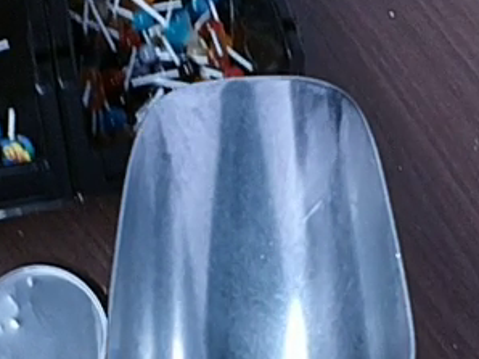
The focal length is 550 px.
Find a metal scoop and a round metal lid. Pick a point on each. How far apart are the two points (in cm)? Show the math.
Metal scoop: at (264, 342), depth ≈ 11.2 cm
Round metal lid: at (39, 317), depth ≈ 32.8 cm
Difference across the image ≈ 14.4 cm
Depth difference = 32.8 - 11.2 = 21.6 cm
Total distance = √(difference across the image² + depth difference²) = √(14.4² + 21.6²) = 26.0 cm
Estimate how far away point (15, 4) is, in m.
0.30
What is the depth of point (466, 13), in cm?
50.0
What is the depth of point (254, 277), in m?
0.12
